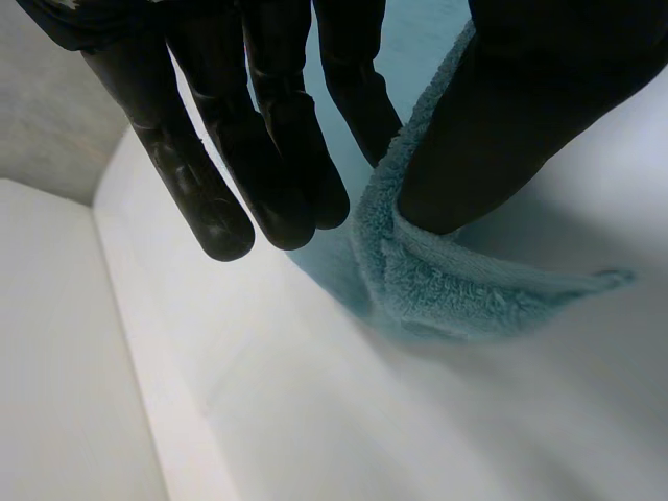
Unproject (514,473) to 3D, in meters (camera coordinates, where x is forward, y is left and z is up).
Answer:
(0.161, -0.071, -0.087)

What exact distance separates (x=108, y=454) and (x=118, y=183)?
16.70 inches

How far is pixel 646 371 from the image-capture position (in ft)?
0.46

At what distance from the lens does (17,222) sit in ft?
1.72

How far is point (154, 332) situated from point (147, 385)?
5.0 cm

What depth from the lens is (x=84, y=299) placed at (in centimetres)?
46.9

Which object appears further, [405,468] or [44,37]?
[44,37]

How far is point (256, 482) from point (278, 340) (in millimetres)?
88

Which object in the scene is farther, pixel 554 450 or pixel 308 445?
pixel 308 445

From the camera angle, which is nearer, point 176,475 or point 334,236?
point 334,236

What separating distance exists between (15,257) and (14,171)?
0.23m

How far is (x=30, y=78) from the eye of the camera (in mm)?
571

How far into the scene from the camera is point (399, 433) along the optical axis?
198mm

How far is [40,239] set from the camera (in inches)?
20.57

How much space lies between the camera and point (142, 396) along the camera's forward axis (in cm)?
38.7

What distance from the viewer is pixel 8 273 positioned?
43.5 cm

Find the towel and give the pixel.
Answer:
(449, 283)

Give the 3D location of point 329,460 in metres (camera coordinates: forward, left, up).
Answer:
(0.221, 0.003, -0.112)
